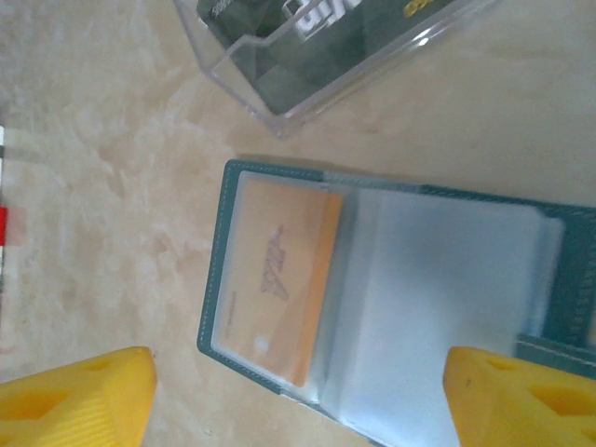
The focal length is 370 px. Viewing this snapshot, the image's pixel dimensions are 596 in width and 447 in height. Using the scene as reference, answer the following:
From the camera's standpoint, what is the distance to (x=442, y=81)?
14.0cm

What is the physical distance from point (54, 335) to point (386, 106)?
0.306 metres

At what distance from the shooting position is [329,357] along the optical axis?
0.493ft

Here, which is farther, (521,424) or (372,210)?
(372,210)

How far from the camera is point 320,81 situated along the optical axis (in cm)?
15.8

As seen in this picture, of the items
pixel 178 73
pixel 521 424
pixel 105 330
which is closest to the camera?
pixel 521 424

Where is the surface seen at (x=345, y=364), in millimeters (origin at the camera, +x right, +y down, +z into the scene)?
(19, 55, 146)

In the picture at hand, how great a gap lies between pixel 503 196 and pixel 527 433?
86 millimetres

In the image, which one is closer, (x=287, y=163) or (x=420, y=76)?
(x=420, y=76)

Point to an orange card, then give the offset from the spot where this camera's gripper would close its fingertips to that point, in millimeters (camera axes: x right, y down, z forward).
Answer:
(280,284), offset (-8, -10, 72)

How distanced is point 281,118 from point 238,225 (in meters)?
0.056

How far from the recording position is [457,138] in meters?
0.136

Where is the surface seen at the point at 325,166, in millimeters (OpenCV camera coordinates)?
(12, -28, 166)

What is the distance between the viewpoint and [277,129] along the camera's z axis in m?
0.176

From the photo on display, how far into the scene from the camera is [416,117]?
145 millimetres

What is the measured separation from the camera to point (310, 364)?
0.509 feet

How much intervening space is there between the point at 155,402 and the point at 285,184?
0.528 ft

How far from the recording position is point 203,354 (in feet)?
0.666
